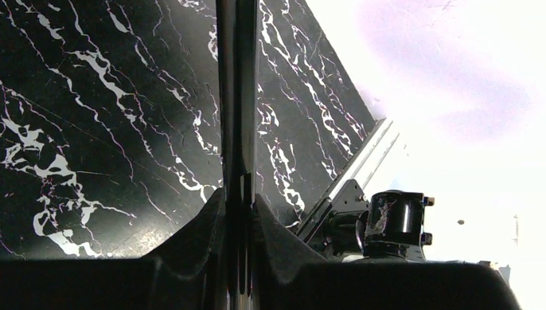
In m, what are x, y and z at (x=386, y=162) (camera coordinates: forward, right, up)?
(0.667, 0.212, -0.015)

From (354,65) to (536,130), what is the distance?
0.992 feet

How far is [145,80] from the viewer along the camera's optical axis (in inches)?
14.90

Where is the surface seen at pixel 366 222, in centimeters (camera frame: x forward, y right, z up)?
(47.8, 12.6, -9.2)

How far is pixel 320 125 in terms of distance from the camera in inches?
22.19

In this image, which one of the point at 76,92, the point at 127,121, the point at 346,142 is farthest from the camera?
the point at 346,142

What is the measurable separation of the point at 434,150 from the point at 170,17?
0.54 meters

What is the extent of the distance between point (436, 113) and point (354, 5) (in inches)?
9.46

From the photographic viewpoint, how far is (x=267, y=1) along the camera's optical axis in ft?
1.78

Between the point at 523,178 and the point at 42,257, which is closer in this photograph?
the point at 42,257

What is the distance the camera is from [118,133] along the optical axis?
1.137 feet

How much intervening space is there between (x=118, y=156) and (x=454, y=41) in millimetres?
516

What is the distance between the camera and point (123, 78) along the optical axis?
0.36 m

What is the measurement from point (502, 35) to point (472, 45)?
38 mm

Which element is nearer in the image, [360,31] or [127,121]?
[127,121]

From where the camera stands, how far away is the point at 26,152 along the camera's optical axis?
288 mm

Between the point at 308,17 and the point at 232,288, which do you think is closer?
the point at 232,288

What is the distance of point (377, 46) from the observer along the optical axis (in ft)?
2.02

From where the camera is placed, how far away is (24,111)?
0.961 ft

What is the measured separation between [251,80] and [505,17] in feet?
1.83

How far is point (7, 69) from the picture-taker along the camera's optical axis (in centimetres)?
29.1

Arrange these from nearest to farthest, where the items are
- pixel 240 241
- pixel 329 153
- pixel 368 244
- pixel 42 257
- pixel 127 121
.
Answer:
pixel 240 241 < pixel 42 257 < pixel 127 121 < pixel 368 244 < pixel 329 153

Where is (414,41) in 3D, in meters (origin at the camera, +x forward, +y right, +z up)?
(0.582, 0.230, 0.185)
